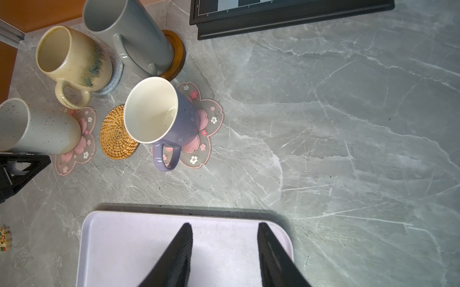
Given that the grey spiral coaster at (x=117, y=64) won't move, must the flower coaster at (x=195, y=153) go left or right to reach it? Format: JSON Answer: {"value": "left"}
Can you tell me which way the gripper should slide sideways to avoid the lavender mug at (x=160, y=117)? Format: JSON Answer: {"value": "right"}
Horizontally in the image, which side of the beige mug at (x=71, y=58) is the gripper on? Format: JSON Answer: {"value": "right"}
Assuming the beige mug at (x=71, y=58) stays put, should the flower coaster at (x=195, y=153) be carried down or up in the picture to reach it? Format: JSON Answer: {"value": "up"}
